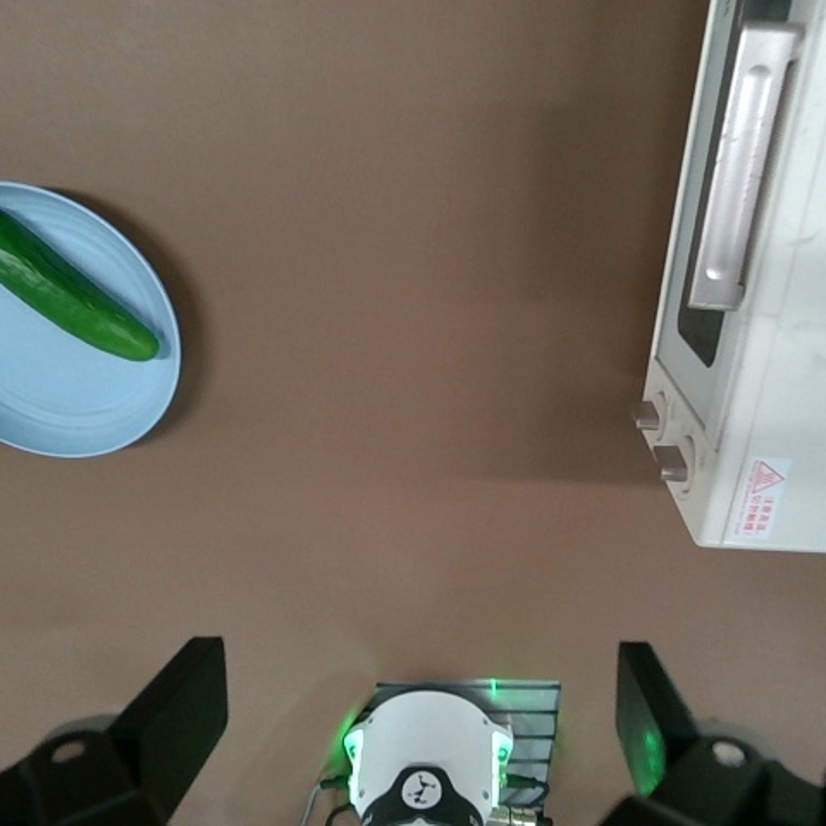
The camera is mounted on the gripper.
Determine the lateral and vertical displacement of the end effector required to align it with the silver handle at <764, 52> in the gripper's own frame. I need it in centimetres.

Right: 14.1 centimeters / up: 19.8 centimeters

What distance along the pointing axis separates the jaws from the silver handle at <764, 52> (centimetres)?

17.2 centimeters

